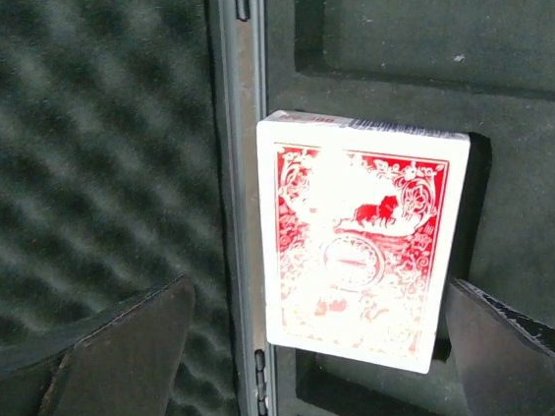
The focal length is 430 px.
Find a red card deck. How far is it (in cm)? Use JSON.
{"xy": [360, 180], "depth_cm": 13.5}
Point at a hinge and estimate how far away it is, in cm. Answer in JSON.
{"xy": [246, 9], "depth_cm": 13.7}
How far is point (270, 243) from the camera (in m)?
0.152
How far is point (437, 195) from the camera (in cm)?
13.1
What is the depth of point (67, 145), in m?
0.154
